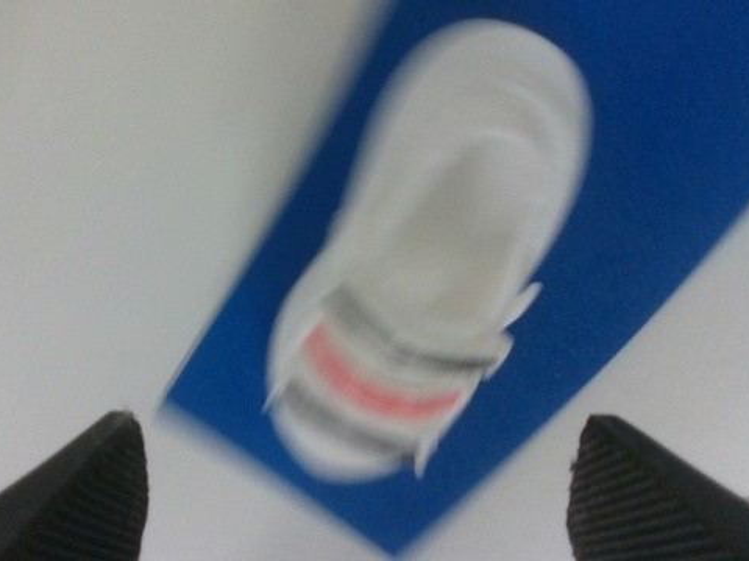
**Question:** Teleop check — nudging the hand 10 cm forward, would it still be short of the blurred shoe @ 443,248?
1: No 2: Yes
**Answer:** 1

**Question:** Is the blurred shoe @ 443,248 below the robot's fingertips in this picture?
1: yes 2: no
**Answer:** 2

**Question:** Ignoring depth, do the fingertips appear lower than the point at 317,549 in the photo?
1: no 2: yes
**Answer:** 1

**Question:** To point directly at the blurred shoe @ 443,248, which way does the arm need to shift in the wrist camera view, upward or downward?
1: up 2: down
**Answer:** 1

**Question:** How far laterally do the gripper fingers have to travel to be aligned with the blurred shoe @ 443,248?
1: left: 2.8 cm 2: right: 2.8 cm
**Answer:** 2

